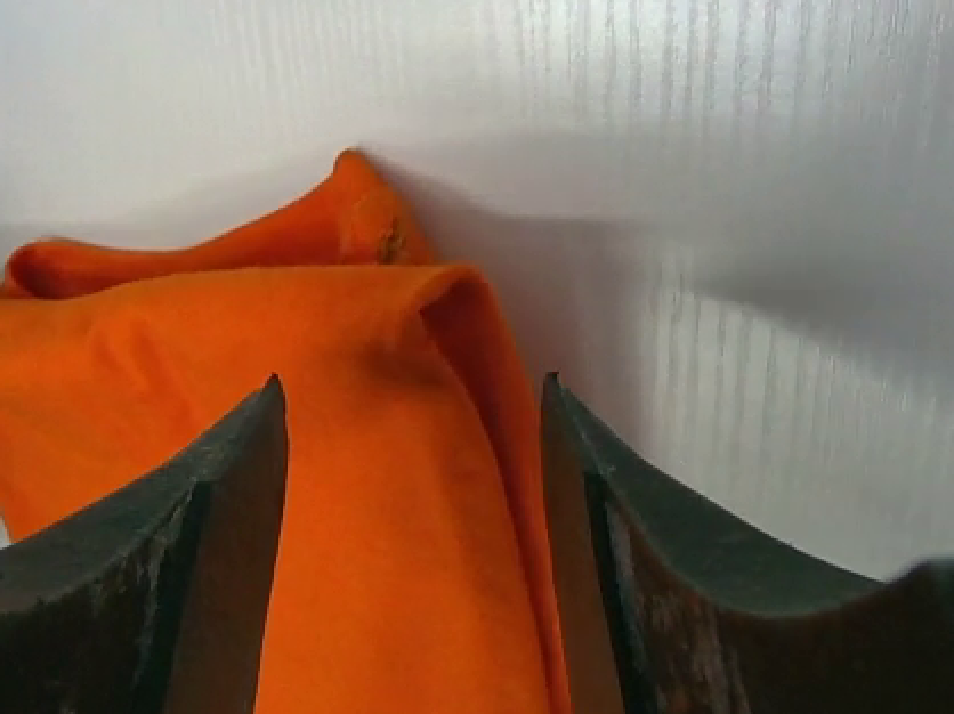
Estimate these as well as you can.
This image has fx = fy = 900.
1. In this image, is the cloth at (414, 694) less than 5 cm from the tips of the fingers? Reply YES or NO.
NO
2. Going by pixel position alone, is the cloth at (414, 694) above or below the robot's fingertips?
below
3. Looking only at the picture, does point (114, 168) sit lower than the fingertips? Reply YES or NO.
NO
